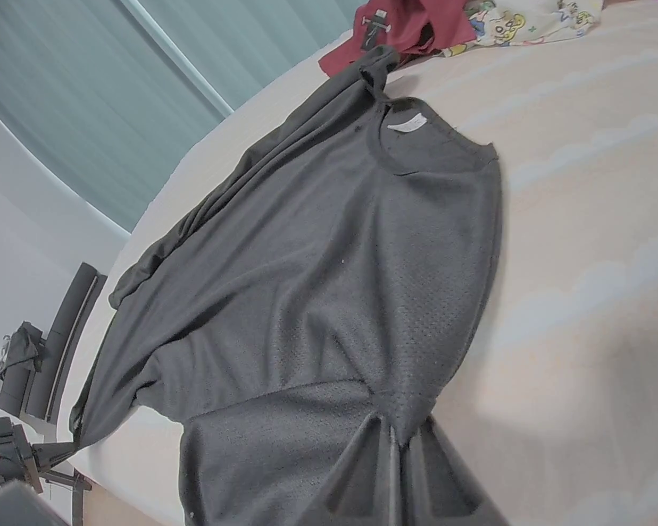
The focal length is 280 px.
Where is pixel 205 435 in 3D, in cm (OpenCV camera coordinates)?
(-7.4, 9.5, 13.7)

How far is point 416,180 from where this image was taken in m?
0.15

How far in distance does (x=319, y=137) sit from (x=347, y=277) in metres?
0.20

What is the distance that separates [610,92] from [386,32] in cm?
24.4

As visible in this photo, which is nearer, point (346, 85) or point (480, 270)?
point (480, 270)

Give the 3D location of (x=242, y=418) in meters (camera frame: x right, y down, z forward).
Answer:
(-0.046, 0.076, 0.127)

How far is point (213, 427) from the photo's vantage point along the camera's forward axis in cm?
13.6

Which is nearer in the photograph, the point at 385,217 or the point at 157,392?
the point at 385,217

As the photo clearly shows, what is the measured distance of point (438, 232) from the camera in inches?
4.71

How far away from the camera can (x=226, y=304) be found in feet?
0.67

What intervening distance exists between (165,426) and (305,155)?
27.7 cm

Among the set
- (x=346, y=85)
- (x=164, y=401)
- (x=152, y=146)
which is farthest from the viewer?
(x=152, y=146)

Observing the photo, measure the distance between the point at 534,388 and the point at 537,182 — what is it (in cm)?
9.7

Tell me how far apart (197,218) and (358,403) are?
361 mm

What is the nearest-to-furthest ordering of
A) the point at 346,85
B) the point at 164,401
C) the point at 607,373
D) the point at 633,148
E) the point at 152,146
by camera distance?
the point at 607,373 → the point at 633,148 → the point at 164,401 → the point at 346,85 → the point at 152,146

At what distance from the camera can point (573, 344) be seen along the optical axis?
0.07m

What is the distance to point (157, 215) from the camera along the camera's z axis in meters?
0.80

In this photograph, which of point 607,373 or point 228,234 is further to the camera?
point 228,234

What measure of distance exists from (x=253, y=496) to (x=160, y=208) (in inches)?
36.43

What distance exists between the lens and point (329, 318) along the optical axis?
12.8 cm

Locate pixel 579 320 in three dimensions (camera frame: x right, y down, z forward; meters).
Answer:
(0.084, 0.020, 0.068)

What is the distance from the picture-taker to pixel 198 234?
346mm

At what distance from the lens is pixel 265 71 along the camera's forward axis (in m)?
1.38
